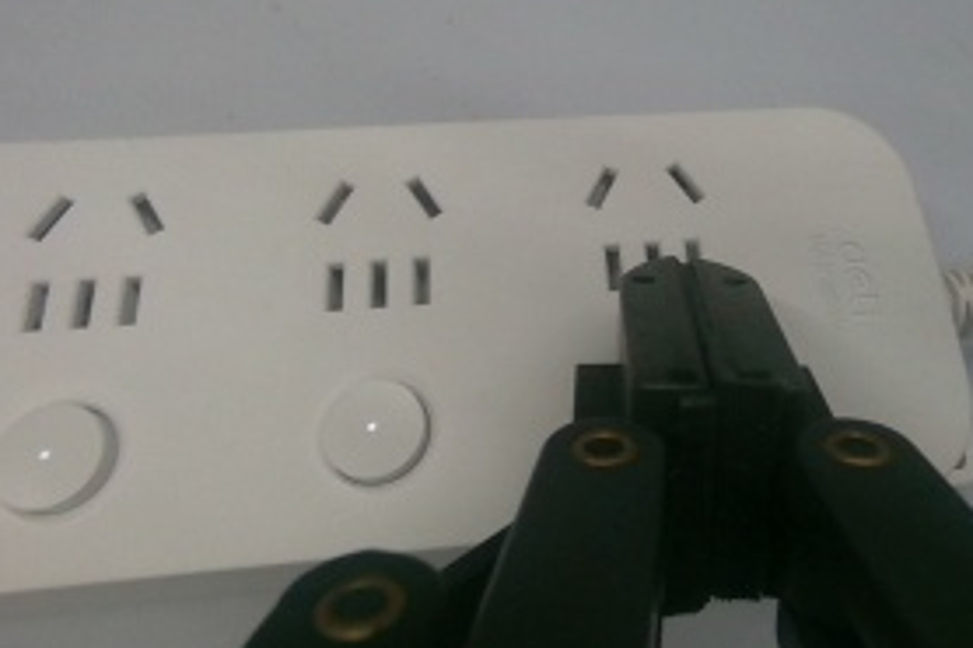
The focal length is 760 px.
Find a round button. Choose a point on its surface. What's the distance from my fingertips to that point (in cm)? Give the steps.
Where the fingertips would meet: pixel (657, 335), depth ≈ 11.2 cm
Round button: pixel (372, 425), depth ≈ 10.5 cm
Ahead = object depth - fingertip depth = 10.5 - 11.2 = -0.7 cm
Right of the fingertips ≈ -4.0 cm
Down from the fingertips ≈ 1.2 cm
Straight-line distance = sqrt(ahead^2 + right^2 + down^2) = sqrt((-0.7)^2 + (-4.0)^2 + 1.2^2) = 4.2 cm
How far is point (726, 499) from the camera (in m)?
0.078
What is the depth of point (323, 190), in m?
0.121
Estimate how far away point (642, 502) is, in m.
0.065
